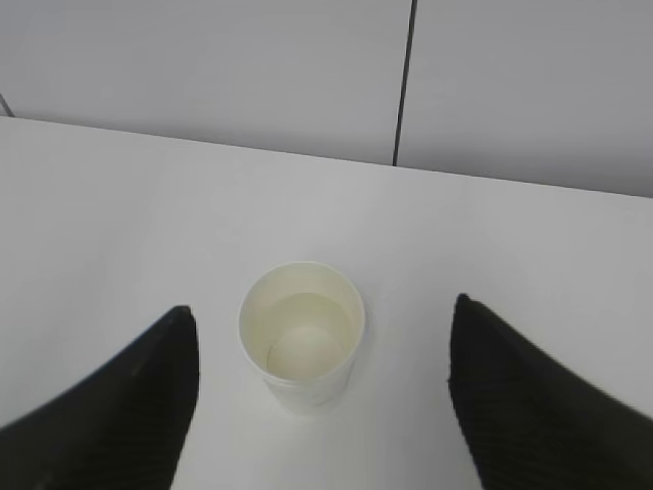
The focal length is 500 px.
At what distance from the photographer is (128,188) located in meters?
0.460

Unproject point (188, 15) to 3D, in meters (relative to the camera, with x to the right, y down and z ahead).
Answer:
(-0.114, -0.171, 0.410)

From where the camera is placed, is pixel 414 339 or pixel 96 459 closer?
pixel 96 459

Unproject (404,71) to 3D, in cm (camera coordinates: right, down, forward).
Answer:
(6.3, -12.9, 41.9)

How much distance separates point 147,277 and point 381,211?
0.201 m

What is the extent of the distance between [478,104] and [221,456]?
0.338 m

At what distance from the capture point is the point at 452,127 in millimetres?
455

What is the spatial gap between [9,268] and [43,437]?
0.406m

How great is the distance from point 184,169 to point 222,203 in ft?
0.195

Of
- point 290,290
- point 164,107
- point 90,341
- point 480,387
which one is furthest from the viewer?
point 164,107

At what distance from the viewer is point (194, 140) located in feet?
1.713

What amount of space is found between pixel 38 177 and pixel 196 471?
0.315m

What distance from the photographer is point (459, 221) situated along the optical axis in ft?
1.411

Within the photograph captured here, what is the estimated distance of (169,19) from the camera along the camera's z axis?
0.415 m

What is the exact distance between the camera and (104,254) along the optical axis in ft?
1.364

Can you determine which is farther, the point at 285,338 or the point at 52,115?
the point at 52,115

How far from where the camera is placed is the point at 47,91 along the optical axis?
0.501 metres

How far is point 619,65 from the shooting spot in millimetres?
387

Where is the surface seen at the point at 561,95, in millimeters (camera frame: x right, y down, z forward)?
(191, -108, 415)

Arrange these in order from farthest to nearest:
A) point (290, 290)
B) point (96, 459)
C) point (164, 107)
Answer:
point (164, 107) > point (290, 290) > point (96, 459)

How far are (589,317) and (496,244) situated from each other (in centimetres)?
8.6

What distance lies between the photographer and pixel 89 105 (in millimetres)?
507
